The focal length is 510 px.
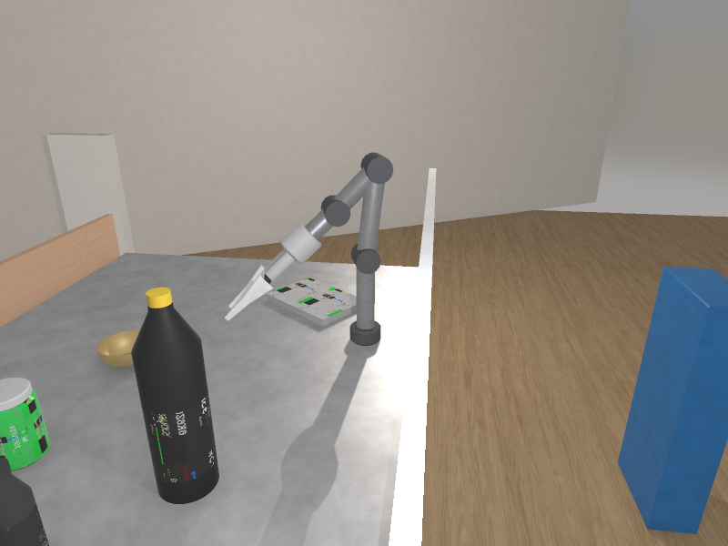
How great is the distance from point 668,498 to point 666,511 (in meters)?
0.056

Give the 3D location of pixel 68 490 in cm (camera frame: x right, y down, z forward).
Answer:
(-43.4, 31.9, 75.6)

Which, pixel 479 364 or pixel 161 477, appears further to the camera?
pixel 479 364

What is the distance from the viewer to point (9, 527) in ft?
1.894

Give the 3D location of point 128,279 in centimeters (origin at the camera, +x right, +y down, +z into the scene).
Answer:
(-68.5, 2.0, 149.9)

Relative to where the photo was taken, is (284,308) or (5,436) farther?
(284,308)

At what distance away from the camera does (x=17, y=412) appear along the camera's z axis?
76.4 centimetres

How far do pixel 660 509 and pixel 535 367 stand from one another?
97.2 centimetres

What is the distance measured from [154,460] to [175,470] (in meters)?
0.035

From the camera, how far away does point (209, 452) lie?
28.99 inches

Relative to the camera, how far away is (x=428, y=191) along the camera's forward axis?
1215mm

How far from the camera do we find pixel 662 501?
5.260ft

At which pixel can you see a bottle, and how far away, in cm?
[175,402], 67.1 cm

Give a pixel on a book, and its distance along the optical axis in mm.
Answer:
[315,301], 1317 mm

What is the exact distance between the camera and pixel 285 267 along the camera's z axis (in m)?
1.039

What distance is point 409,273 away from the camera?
1.546 m

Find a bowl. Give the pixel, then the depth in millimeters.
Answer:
[118,348], 1105 millimeters

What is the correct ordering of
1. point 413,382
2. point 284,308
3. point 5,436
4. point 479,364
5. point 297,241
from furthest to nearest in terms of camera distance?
1. point 479,364
2. point 284,308
3. point 297,241
4. point 5,436
5. point 413,382

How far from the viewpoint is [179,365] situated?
65.7 cm

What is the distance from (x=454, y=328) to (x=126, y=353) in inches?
82.32
